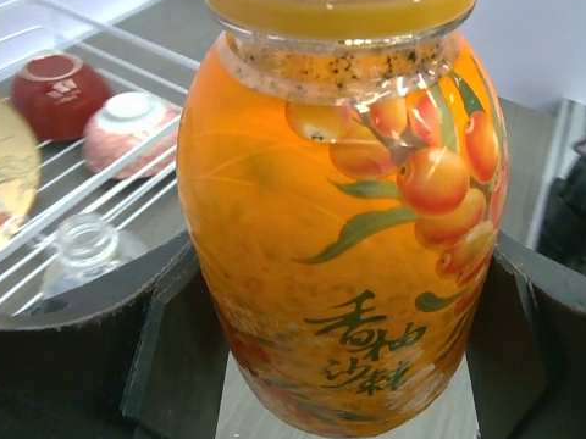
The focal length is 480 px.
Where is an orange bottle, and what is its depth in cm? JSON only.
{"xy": [344, 149], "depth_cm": 6.7}
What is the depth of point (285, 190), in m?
0.069
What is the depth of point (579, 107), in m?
0.771
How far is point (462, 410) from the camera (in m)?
0.405
